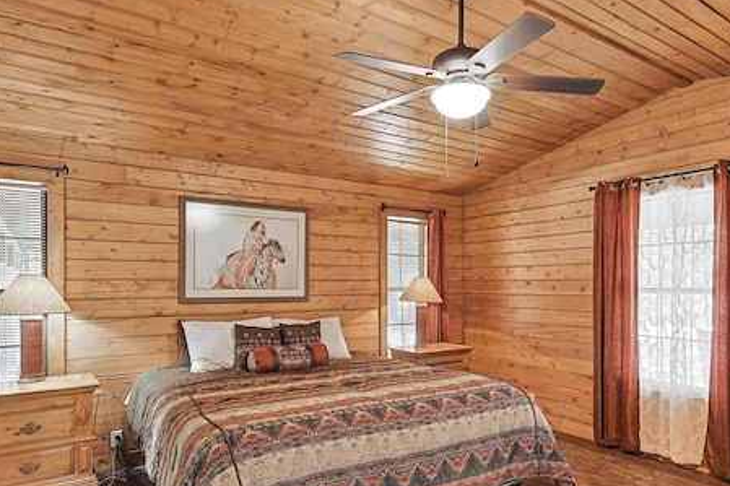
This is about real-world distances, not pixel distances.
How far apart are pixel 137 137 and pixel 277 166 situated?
3.73 feet

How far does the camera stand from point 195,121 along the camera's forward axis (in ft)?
12.0

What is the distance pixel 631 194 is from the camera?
4.02 meters

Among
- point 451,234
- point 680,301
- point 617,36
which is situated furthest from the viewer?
point 451,234

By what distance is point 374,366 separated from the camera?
12.1ft

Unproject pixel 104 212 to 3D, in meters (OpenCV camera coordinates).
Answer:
(-1.87, -0.21, 3.84)

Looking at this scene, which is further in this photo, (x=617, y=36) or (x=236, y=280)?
(x=236, y=280)

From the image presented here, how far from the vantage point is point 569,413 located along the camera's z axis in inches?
175

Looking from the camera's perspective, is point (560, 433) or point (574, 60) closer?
point (574, 60)

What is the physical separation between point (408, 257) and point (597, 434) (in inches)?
95.7

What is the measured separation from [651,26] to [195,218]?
3360 millimetres

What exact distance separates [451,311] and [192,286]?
2.71m

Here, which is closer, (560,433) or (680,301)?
(680,301)

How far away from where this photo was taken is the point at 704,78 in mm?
3666

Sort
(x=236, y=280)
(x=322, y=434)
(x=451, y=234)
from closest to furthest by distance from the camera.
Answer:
(x=322, y=434)
(x=236, y=280)
(x=451, y=234)

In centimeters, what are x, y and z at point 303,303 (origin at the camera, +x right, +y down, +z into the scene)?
(-55, 55, 467)

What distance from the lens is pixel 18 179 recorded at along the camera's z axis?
11.6 feet

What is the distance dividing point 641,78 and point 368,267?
2.75 meters

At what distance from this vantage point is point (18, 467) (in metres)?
2.97

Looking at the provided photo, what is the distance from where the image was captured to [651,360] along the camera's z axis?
386cm

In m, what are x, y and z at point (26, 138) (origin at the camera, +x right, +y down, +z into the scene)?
(-2.24, -0.68, 3.58)

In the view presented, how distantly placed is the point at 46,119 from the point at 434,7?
2.52 metres

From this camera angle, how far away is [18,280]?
10.5 ft
